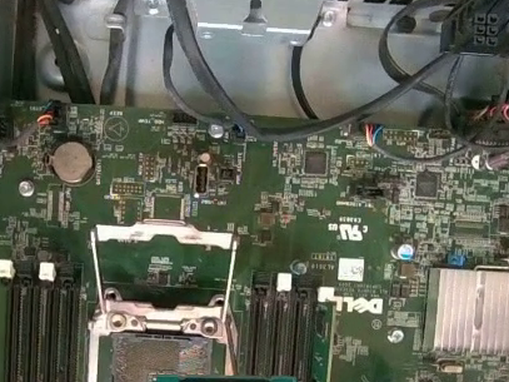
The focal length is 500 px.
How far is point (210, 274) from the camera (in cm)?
26.0
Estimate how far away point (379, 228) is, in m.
0.26
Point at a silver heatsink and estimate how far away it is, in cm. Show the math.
Pixel: (474, 311)
Edge pixels: (471, 352), (477, 270)
Span in the image = √((477 − 471)² + (352 − 270)²) = 82 px
True span ≈ 4.2 cm
Depth = focal length × true span ÷ span in the image = 500 × 4.2 ÷ 82 = 25.6 cm
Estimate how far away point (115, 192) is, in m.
0.26
